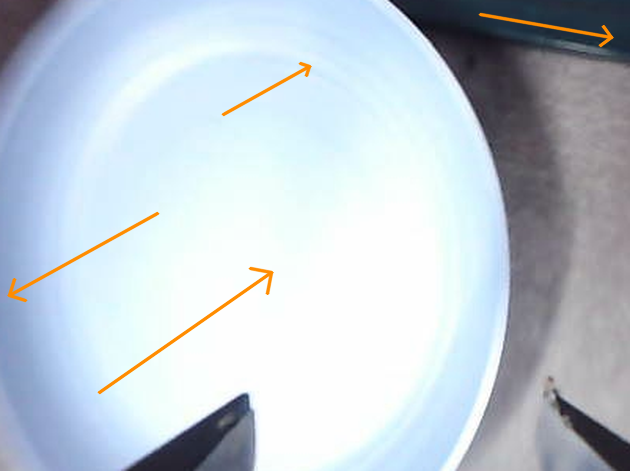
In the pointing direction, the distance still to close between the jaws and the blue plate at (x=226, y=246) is 118 millimetres.
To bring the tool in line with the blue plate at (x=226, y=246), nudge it left.
